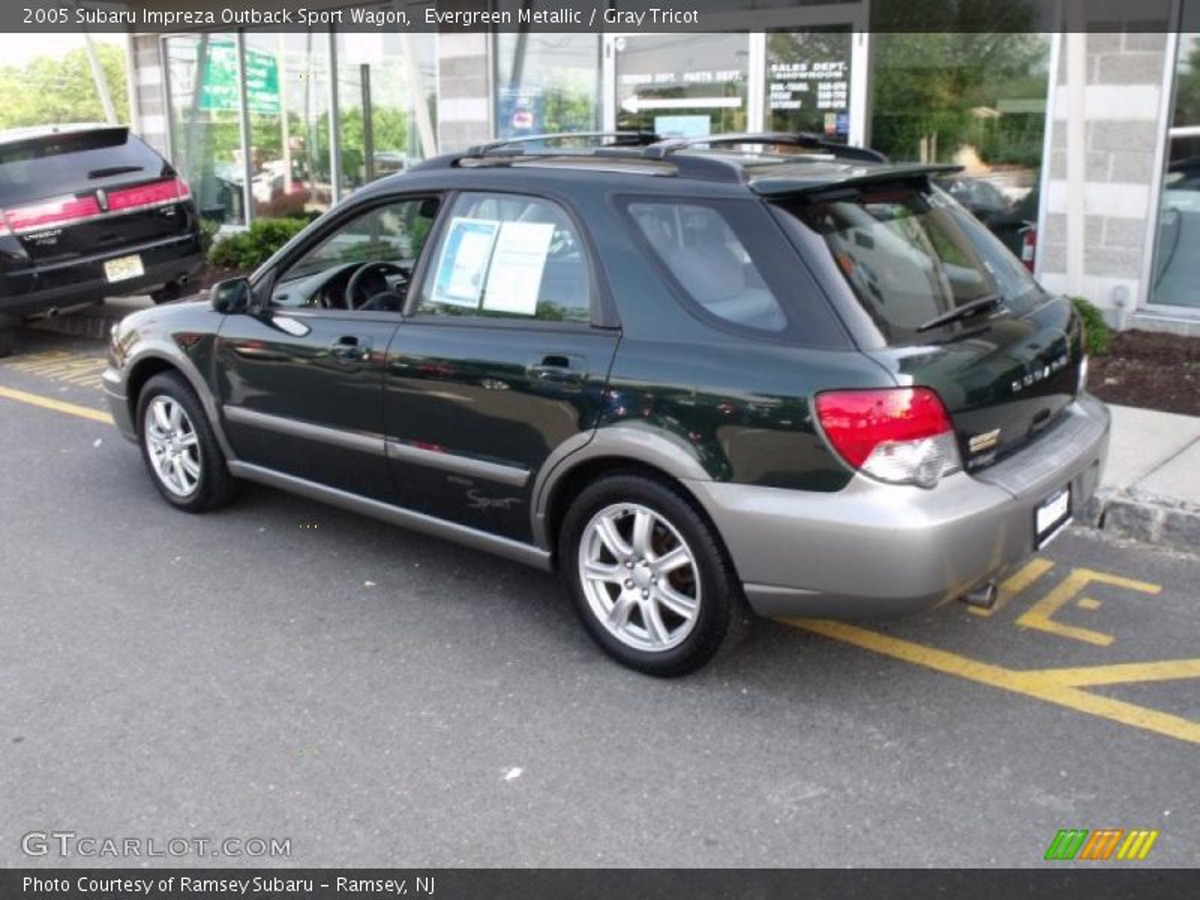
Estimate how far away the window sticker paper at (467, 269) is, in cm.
426.6
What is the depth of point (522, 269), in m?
4.105
